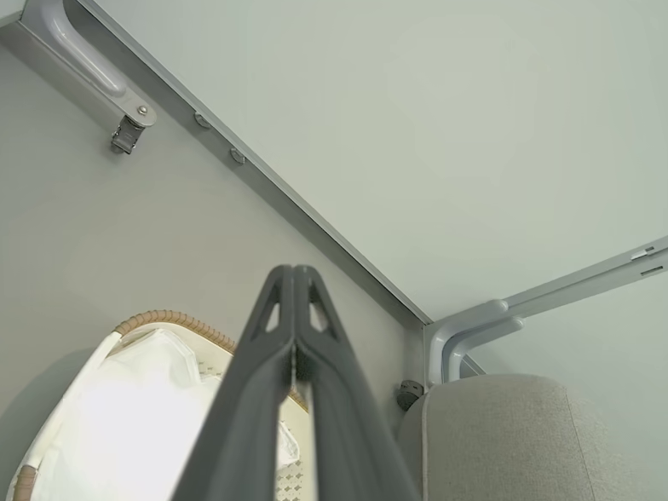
The point at (x=106, y=221) and the seat at (x=520, y=474): distance? Measure in mm. Answer in a sentence. A string stretched from the point at (x=106, y=221) to the seat at (x=520, y=474) would measure 644 millimeters.
whether the point at (x=509, y=294) is farther from the viewer than the point at (x=118, y=87)
Return a boolean. True
Of the point at (x=436, y=320) and the seat at (x=520, y=474), which lies nearer to the camera? Answer in a sentence. Looking at the point at (x=436, y=320) and the seat at (x=520, y=474), the camera sits closer to the seat at (x=520, y=474).
